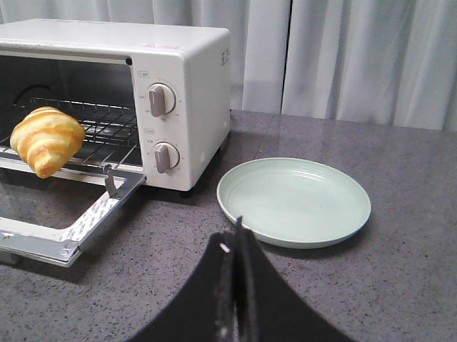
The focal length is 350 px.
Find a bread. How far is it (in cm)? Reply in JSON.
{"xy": [48, 137], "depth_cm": 41.0}
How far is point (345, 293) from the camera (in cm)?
35.4
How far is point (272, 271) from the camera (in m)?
0.087
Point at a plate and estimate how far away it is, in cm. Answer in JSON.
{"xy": [297, 203], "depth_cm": 48.2}
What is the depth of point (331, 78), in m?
0.742
